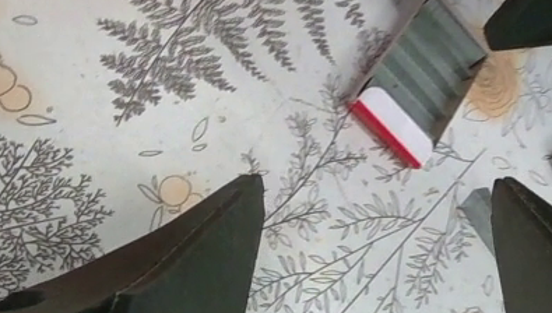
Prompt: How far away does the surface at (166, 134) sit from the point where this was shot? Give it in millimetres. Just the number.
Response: 203

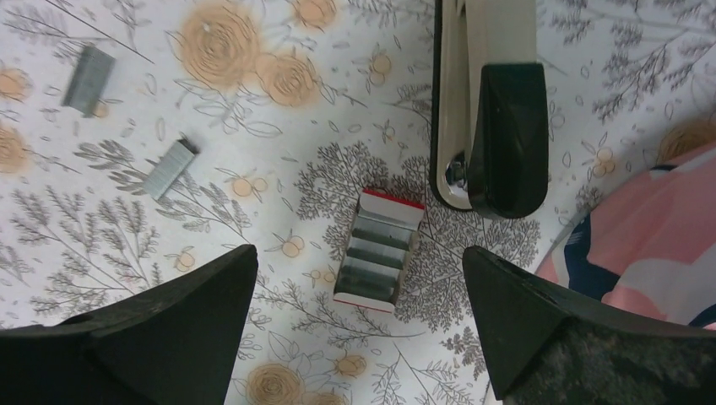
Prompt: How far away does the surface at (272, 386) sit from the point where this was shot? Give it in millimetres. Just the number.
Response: 252

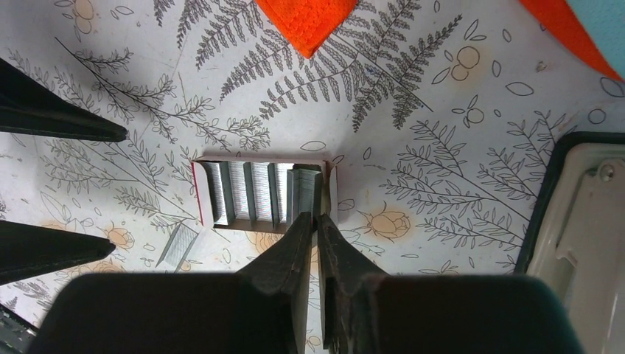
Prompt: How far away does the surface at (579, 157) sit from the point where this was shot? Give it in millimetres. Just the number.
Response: 124

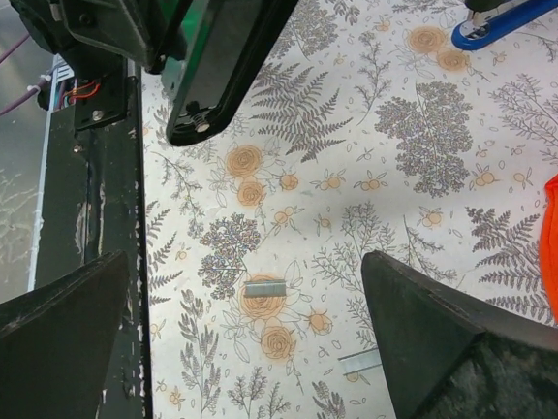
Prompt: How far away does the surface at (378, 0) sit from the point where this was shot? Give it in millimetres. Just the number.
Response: 505

